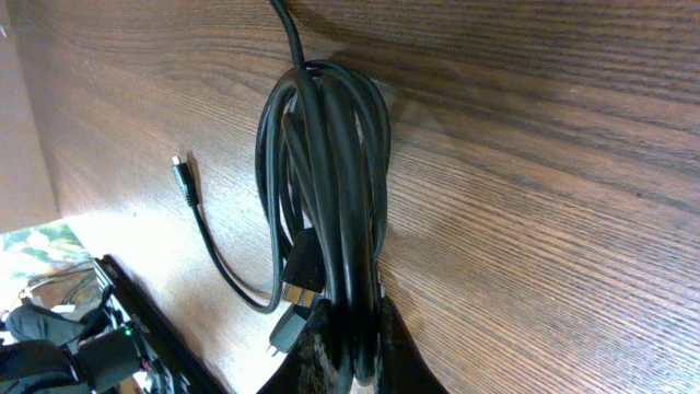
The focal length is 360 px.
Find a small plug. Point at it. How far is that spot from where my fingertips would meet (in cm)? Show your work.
Where the fingertips would meet: at (346, 326), depth ≈ 9.5 cm
Small plug: at (181, 167), depth ≈ 30.7 cm
Forward = object depth − fingertip depth = 30.7 − 9.5 = 21.2 cm
Right of the fingertips ≈ -14.4 cm
Down from the fingertips ≈ -5.9 cm
Distance = √(forward² + right² + down²) = √(21.2² + (-14.4)² + (-5.9)²) = 26.3 cm
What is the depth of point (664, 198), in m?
0.106
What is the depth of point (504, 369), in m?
0.153
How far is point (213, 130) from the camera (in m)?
0.270
